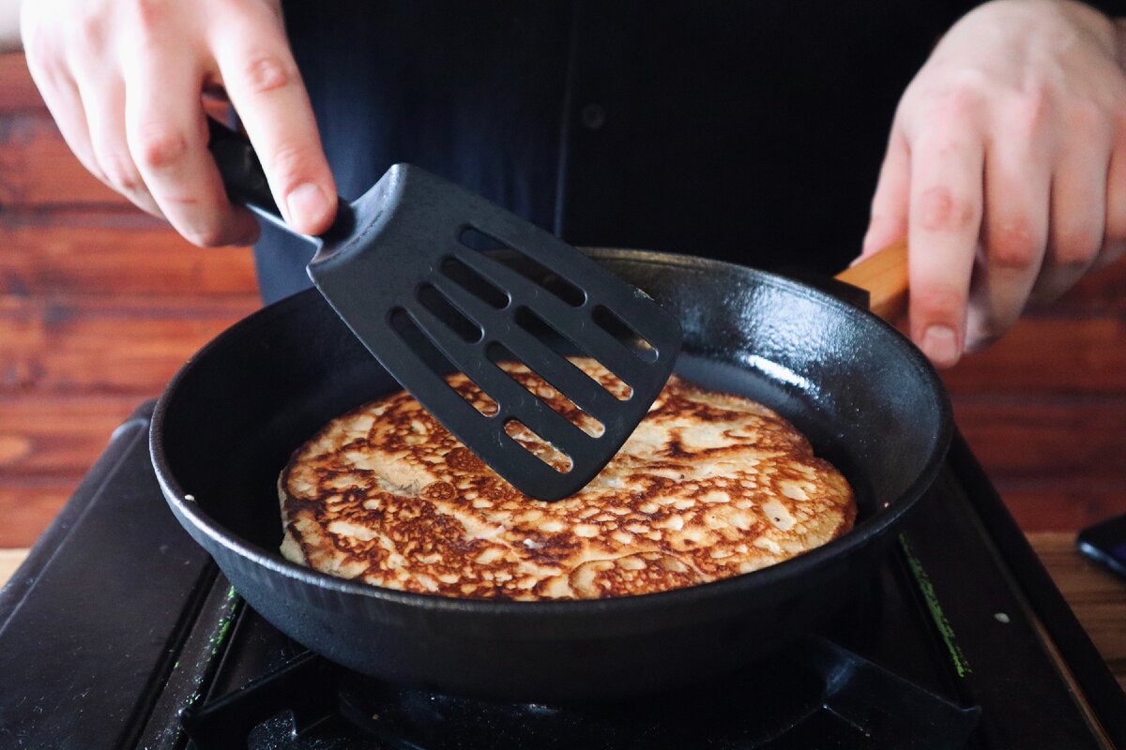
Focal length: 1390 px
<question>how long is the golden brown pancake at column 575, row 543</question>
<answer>7.4 in</answer>
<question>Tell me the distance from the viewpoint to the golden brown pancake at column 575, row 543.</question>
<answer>17.2 in</answer>
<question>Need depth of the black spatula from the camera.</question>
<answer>17.8 in</answer>
